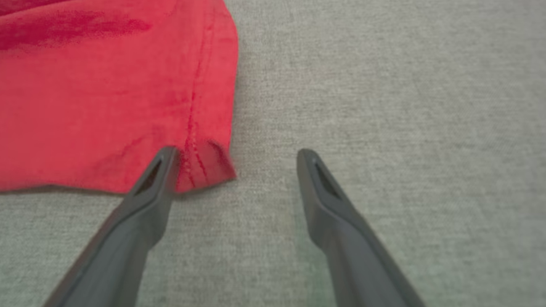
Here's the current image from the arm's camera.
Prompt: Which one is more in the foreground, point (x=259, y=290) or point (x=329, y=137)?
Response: Point (x=259, y=290).

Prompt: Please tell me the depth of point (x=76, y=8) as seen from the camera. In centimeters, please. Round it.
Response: 16 centimetres.

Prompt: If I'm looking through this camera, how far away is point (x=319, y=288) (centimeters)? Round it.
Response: 10 centimetres.

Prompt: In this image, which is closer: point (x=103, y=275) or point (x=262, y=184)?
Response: Point (x=103, y=275).

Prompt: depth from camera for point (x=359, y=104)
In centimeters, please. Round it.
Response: 13 centimetres.

